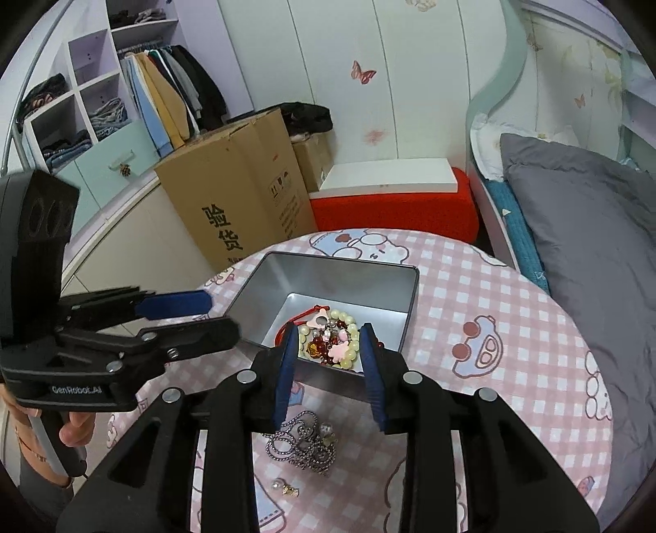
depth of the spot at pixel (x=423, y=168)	42.9 inches
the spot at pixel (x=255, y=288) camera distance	9.0 inches
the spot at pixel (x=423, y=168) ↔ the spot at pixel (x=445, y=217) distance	10.9 inches
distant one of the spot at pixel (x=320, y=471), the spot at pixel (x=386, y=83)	the spot at pixel (x=386, y=83)
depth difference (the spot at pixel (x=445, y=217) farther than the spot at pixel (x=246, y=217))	7.2 inches
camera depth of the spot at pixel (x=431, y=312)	8.9 inches
